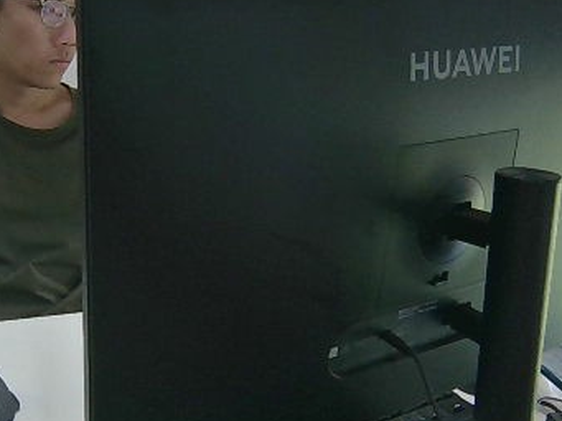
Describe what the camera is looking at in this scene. The back of a large dark screen on a stand fills most of the view, with a cable running from its lower part. At the left edge, a person in glasses and a dark green top is partly hidden behind it. A white surface shows at the lower left.
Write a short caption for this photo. Rear of a Huawei display with someone behind it
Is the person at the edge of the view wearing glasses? Yes, the person is wearing glasses.
Does the camera see the monitor at column 368, row 217 from a shorter distance than point column 439, row 372? True or false? true
Tell me the distance between the camera and point column 394, row 182. I need it in m. Round it. 0.51 m from the camera.
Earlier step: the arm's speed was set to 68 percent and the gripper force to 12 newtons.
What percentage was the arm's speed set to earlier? The arm's speed was set to 68 percent.
